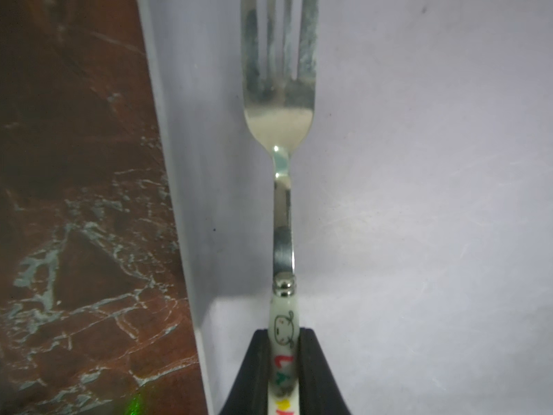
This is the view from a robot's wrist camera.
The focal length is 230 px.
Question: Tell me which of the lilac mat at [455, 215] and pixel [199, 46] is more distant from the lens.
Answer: The lilac mat at [455, 215]

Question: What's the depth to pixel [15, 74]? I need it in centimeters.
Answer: 9.0 cm

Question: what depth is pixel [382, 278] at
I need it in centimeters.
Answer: 11.8 cm

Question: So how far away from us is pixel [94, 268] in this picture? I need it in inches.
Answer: 4.6 in

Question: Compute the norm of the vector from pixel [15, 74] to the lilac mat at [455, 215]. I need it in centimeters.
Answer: 19.0 cm

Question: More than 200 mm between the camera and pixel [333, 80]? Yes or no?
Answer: No

